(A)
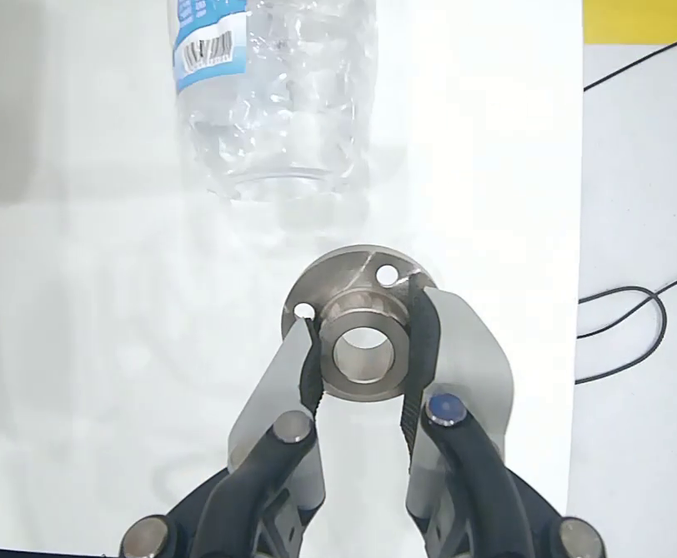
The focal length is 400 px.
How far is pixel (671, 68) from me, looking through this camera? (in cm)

67.8 cm

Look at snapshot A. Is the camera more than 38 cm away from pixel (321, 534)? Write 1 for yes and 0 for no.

0

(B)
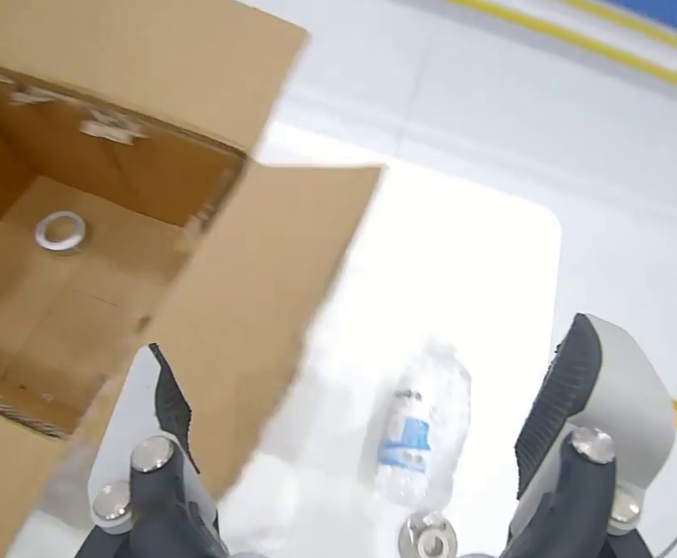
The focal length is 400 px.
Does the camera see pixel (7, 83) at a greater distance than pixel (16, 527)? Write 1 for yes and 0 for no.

1

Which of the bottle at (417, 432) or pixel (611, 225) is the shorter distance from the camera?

the bottle at (417, 432)

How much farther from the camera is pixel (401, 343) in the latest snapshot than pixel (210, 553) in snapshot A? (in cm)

37.7 cm

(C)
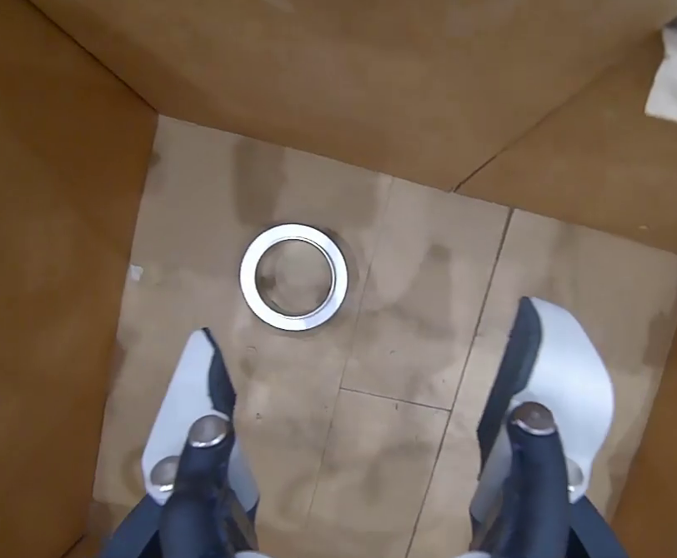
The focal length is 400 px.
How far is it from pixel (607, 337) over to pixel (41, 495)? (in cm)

28.0 cm

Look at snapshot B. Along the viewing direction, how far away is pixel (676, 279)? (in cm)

118.4 cm

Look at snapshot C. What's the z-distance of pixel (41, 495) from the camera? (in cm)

17.6 cm

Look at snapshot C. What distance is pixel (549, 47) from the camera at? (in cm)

8.1 cm

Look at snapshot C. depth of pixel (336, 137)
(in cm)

17.6 cm

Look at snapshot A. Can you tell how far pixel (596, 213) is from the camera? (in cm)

69.9 cm

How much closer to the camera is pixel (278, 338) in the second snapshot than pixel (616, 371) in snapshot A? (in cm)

43.9 cm

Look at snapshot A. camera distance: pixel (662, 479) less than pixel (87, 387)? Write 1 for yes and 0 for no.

0

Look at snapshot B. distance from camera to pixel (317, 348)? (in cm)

43.5 cm

